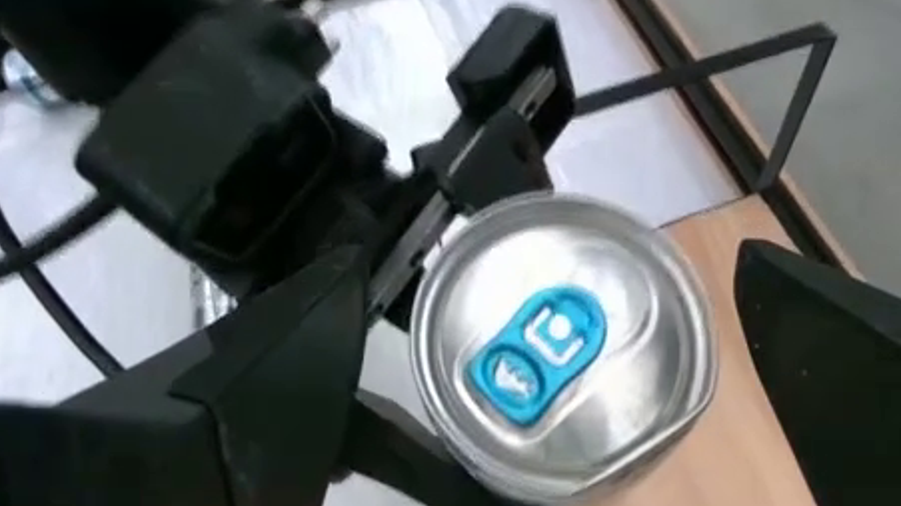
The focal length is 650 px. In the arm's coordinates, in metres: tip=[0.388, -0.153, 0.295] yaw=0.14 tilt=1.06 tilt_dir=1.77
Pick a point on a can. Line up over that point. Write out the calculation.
Can: pixel (564, 359)
Where the gripper would land: (552, 330)
Offset right in the picture ≈ 0.002 m
Offset up in the picture ≈ -0.005 m
Picture right, in the arm's axes = (cos(yaw), sin(yaw)) = (cos(0.14), sin(0.14)) = (0.990, 0.140)
Picture up, in the arm's axes = (-sin(yaw), cos(yaw)) = (-0.140, 0.990)
Move = offset right * picture right + offset up * picture up = 0.002 * (0.990, 0.140) + (-0.005) * (-0.140, 0.990) = (0.003, -0.005) m
Goal = tip + move = (0.388, -0.153) + (0.003, -0.005) = (0.391, -0.158) m
Distance to move = sqrt(0.003^2 + (-0.005)^2) = 0.006 m
Lined up before moving (within 0.02 m)? 0.006 < 0.02, so yes
